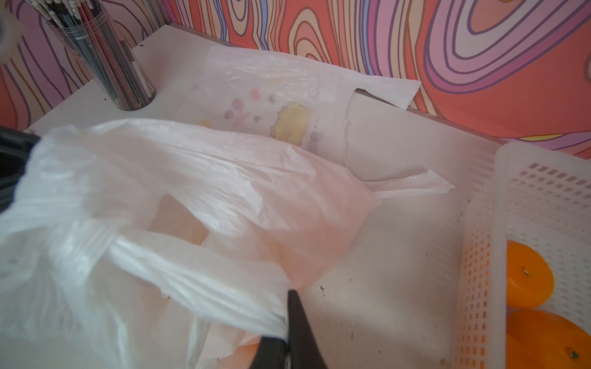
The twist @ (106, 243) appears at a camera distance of 7 cm.
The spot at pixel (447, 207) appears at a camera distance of 34 cm.
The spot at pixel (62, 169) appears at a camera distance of 6 cm.
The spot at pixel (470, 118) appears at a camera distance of 43 cm.
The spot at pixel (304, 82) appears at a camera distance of 45 cm.
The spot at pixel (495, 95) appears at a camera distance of 38 cm.
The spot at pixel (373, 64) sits 45 cm from the camera.
